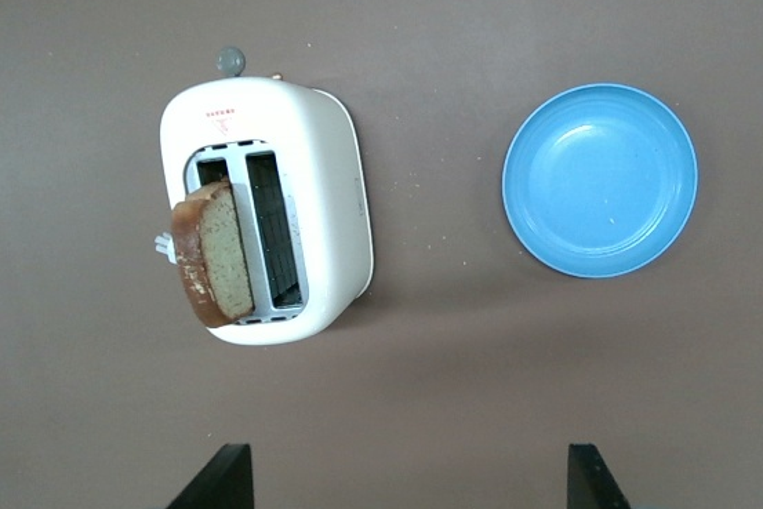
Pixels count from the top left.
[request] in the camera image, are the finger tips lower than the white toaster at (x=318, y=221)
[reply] yes
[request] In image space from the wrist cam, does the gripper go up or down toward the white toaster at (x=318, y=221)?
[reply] up
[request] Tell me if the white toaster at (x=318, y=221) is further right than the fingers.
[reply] no
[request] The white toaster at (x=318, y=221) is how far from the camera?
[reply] 0.437m
